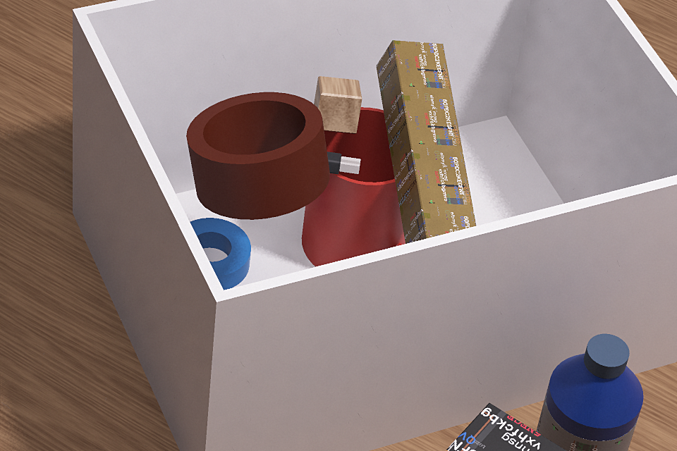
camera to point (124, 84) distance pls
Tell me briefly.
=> 161 cm from the camera.
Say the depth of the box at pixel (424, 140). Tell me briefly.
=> 157 cm or so.
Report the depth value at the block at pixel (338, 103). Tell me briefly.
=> Roughly 160 cm.
